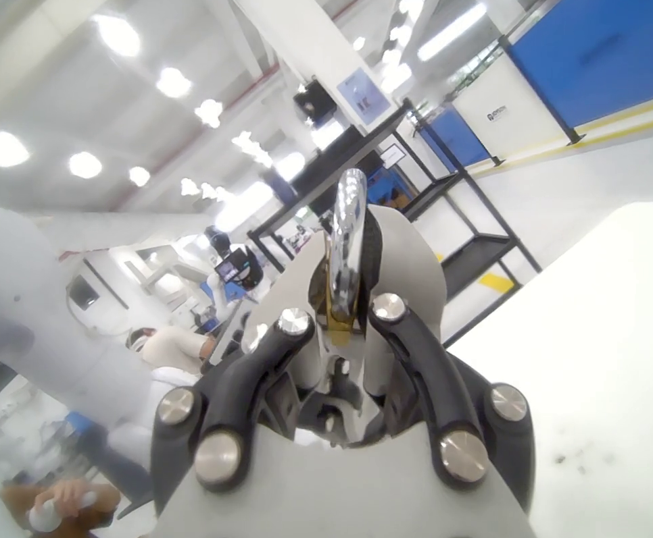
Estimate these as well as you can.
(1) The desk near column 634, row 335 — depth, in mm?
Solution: roughly 350 millimeters
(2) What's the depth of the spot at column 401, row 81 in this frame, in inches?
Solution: roughly 223.8 inches
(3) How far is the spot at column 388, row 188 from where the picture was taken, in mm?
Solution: roughly 4898 millimeters
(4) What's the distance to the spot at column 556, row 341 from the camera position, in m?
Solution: roughly 0.439 meters
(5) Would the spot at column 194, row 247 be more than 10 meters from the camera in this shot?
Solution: no
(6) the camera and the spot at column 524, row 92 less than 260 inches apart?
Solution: yes
